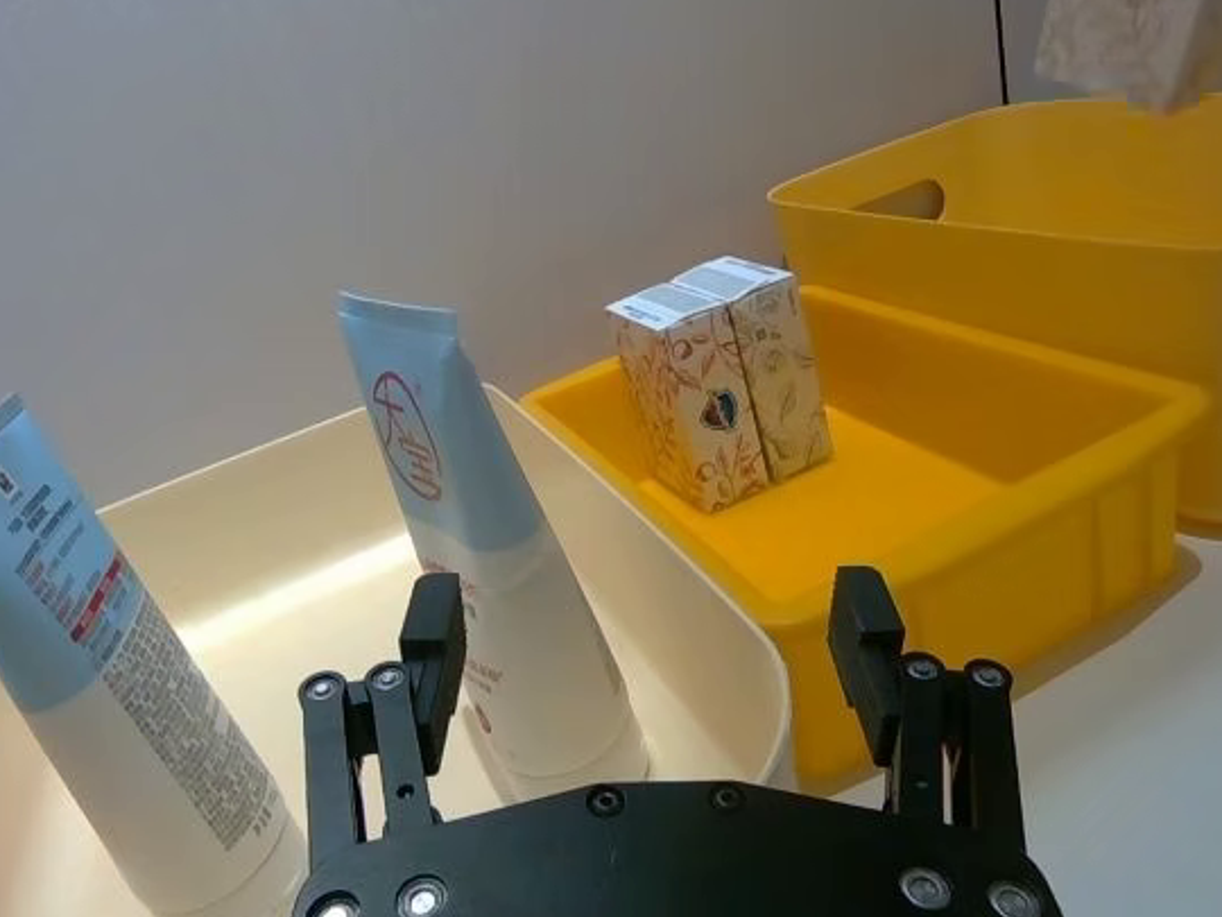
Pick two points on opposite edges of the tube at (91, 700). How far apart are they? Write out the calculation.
Actual span: about 4.7 cm
Endpoints: (37, 737), (180, 641)
Span in pixels = sqrt((180 - 37)^2 + (737 - 641)^2) = 172 px
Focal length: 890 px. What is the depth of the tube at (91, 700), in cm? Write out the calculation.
Distance from the camera = focal length * actual span / span in pixels = 890 * 4.7 / 172 = 24.3 cm
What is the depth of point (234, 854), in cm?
26.4
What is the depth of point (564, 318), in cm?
50.4
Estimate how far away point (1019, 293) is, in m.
0.353
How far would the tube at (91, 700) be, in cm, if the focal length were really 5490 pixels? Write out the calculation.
Distance from the camera = focal length * actual span / span in pixels = 5490 * 4.7 / 172 = 150.0 cm
